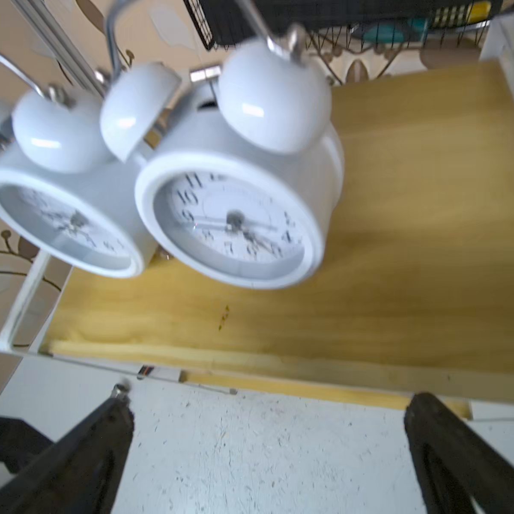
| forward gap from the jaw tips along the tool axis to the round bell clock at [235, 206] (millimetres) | 53 |
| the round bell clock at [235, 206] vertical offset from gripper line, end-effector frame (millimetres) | up: 50 |
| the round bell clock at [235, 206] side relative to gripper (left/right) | left |
